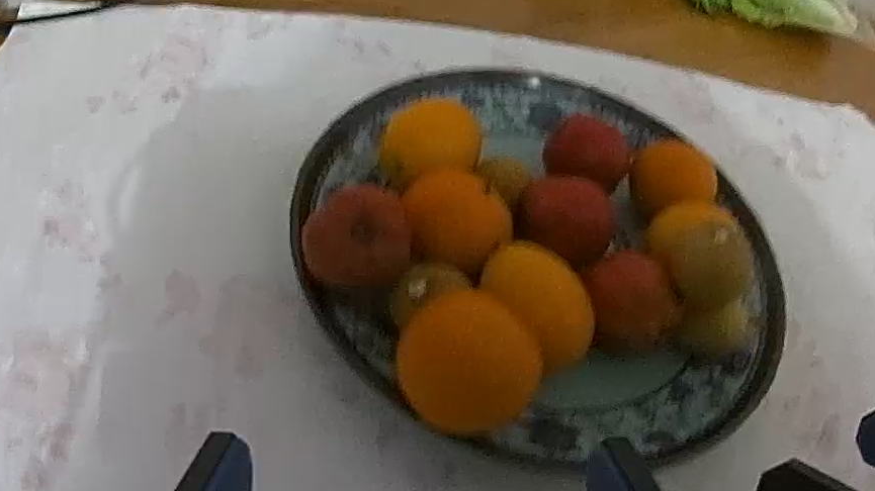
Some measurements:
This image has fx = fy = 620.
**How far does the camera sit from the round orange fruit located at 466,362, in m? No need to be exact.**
approximately 0.14 m

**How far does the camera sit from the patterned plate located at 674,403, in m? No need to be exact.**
approximately 0.18 m

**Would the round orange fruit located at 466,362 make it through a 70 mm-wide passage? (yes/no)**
yes

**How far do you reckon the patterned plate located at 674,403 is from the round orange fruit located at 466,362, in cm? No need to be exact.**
approximately 8 cm

